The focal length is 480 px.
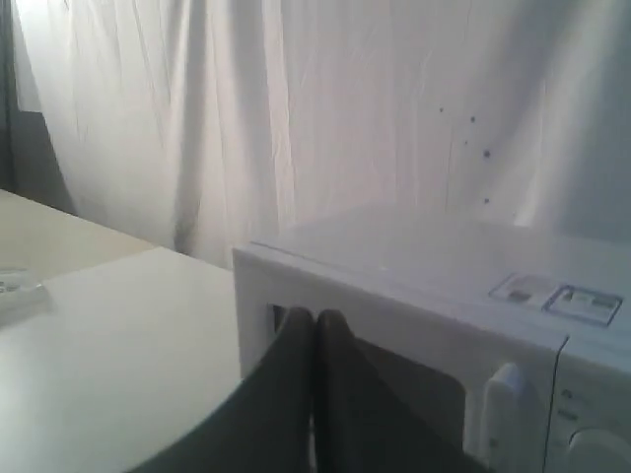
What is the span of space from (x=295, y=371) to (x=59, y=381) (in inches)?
31.15

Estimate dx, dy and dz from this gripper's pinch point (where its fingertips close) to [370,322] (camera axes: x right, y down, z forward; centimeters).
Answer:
(5.1, 6.6, 32.1)

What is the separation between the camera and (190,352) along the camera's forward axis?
0.807m

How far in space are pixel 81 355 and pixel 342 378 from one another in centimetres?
85.1

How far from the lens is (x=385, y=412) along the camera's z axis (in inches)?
2.93

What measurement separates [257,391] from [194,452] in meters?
0.019

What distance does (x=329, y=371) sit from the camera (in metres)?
0.088

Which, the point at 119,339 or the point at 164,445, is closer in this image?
the point at 164,445

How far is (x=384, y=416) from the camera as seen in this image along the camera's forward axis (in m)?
0.073

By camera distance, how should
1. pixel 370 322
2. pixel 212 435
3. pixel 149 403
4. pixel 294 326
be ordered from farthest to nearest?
pixel 149 403, pixel 370 322, pixel 294 326, pixel 212 435

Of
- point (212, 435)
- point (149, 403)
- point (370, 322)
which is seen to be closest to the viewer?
point (212, 435)

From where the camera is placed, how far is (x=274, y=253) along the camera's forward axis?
0.544 meters

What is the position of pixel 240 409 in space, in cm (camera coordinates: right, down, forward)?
(-1.1, 2.9, 7.3)

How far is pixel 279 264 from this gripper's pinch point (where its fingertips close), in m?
0.404

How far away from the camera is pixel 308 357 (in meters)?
0.092

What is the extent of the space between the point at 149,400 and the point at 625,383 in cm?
60.2

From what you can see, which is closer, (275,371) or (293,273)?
(275,371)

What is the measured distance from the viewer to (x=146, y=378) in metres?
0.740

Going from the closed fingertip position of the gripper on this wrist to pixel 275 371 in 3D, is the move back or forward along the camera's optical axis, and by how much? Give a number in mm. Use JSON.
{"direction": "back", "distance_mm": 35}

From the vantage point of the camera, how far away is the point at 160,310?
0.962 meters

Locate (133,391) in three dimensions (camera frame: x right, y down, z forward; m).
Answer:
(-0.262, 0.257, 0.711)

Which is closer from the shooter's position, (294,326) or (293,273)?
(294,326)

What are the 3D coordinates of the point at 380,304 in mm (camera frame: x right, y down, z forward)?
(58, 79, 430)

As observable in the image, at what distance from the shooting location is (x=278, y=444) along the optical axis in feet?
0.209
